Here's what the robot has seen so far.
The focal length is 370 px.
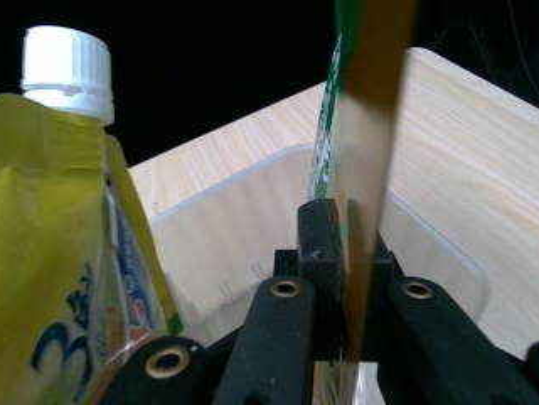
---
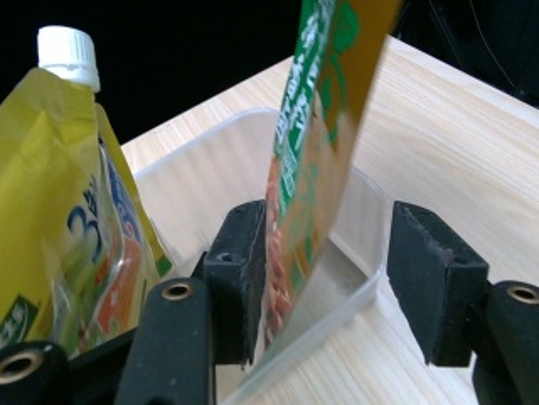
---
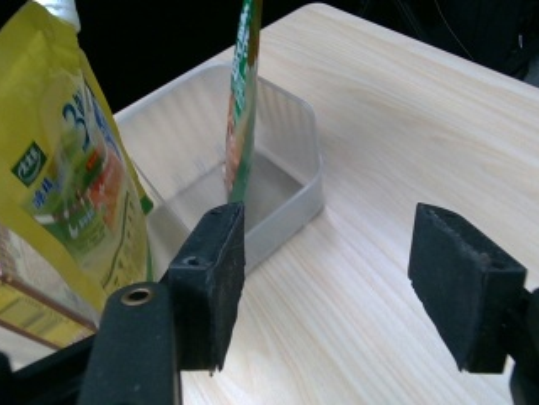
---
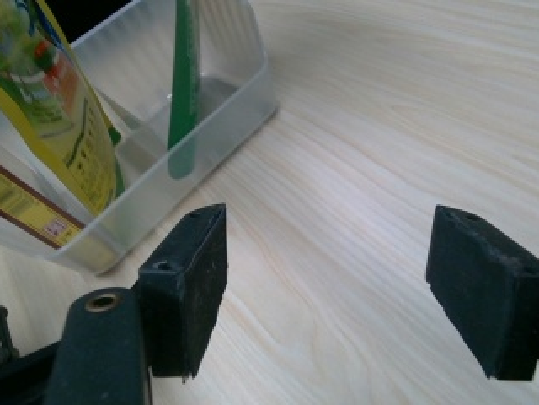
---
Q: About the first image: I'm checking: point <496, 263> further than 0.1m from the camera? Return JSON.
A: {"answer": true}
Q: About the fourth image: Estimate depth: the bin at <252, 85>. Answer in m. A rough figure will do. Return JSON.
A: {"answer_m": 0.29}
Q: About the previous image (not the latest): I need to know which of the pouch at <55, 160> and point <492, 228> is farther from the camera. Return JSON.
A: {"answer": "point <492, 228>"}
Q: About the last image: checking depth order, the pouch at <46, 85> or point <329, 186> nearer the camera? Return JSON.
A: {"answer": "pouch at <46, 85>"}
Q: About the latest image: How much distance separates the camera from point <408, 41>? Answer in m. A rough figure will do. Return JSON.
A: {"answer_m": 0.33}
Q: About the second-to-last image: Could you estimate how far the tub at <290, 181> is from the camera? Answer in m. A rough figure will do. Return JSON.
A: {"answer_m": 0.34}
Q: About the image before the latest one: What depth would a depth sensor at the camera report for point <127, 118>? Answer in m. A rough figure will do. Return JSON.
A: {"answer_m": 0.31}
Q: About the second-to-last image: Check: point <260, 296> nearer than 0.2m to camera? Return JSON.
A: {"answer": false}
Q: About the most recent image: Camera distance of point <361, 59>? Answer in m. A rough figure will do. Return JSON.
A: {"answer_m": 0.34}
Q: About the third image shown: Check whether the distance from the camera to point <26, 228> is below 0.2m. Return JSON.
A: {"answer": true}
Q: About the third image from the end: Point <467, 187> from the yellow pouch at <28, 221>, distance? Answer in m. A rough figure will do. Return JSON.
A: {"answer_m": 0.30}
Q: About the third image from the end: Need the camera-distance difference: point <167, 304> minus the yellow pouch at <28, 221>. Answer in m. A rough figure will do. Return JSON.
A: {"answer_m": -0.05}
